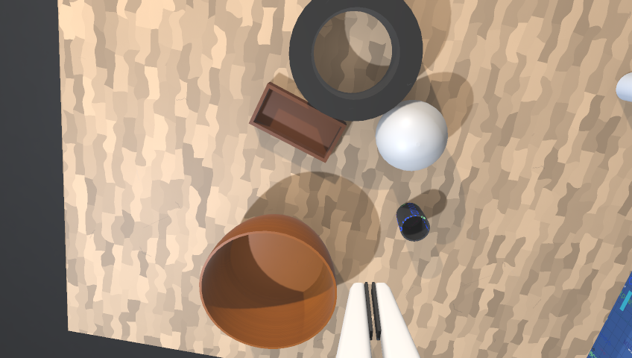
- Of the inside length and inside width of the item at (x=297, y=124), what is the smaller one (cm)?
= 3.7
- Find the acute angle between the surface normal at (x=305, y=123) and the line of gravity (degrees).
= 0
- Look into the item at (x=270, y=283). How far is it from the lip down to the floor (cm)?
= 6.7
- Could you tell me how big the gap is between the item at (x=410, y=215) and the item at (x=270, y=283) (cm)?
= 7.6
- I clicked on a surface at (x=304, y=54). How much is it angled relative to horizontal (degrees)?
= 0
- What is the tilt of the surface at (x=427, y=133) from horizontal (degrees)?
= 21
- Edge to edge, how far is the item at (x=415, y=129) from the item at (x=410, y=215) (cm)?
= 4.9
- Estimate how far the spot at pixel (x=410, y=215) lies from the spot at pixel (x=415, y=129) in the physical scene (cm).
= 10.0
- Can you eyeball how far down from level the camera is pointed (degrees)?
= 71
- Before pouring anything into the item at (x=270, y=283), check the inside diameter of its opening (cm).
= 13.2
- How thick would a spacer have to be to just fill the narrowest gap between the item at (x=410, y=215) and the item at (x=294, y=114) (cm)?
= 9.7
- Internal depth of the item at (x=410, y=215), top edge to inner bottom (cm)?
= 2.9
